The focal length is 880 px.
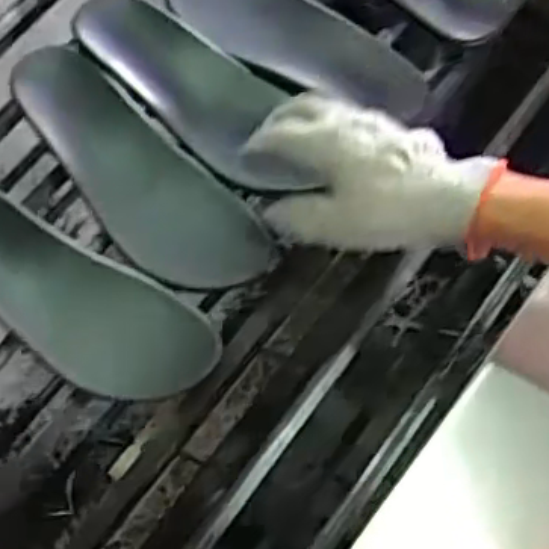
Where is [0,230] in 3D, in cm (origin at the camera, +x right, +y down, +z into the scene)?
(-19.6, -3.2, 61.3)

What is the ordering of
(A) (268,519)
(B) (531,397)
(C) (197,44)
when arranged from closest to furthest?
(B) (531,397) → (C) (197,44) → (A) (268,519)

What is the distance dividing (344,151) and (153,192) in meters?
0.179

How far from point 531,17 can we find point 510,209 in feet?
1.465

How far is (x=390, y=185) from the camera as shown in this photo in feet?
1.754

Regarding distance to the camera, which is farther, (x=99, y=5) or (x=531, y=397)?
(x=99, y=5)

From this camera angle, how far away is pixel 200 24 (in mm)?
705

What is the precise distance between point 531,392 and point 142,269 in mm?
286

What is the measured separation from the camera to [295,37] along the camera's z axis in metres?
0.724

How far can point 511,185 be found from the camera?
0.534m

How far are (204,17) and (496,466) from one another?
0.406 metres

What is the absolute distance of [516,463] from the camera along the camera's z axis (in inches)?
25.33

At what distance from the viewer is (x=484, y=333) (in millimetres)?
669

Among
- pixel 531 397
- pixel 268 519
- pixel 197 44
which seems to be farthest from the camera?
pixel 268 519

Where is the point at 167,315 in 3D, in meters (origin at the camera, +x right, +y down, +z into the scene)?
(-0.078, 0.030, 0.630)

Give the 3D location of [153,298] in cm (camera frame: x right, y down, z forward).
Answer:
(-8.8, 1.8, 63.3)

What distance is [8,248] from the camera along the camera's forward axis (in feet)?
2.001

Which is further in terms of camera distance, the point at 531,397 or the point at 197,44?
the point at 197,44

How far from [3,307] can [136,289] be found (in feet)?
0.319

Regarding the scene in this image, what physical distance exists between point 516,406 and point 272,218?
0.718 ft

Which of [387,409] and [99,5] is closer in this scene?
[99,5]

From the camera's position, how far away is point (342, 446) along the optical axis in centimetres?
85.9

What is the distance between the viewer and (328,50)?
728 millimetres
